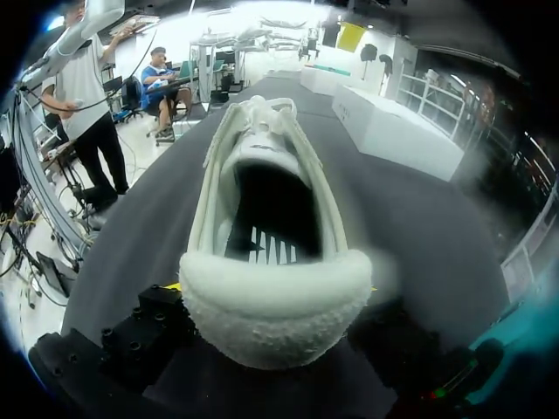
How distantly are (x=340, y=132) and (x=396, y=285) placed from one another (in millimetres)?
367

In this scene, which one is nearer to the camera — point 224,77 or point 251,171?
point 251,171

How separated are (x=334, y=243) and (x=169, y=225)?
0.167 meters

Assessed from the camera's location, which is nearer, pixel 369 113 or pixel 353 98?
pixel 369 113

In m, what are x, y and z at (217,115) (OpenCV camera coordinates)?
(-0.148, -0.250, 0.425)

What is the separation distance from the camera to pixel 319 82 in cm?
78.9

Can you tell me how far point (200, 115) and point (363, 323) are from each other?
206.8 cm

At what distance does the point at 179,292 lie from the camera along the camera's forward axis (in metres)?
0.071

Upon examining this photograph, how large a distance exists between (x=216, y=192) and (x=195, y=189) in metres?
0.136

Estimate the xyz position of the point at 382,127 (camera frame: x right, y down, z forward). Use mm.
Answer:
(200, -155, 273)

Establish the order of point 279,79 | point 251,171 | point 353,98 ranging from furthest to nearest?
point 279,79
point 353,98
point 251,171

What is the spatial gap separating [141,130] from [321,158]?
131.78 inches

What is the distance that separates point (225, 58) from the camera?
2650 mm

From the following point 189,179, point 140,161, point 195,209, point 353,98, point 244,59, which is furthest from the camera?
point 244,59

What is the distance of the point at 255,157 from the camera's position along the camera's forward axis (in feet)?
0.344

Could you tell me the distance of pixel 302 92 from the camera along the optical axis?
2.517 ft

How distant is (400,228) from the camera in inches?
7.60

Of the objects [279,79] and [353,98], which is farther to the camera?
[279,79]

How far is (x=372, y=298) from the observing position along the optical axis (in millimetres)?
132

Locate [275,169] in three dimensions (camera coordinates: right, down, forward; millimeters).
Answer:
(1, -25, 111)

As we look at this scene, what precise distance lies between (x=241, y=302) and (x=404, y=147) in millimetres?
398

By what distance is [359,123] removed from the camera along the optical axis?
323 millimetres

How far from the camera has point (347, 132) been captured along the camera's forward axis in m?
0.401
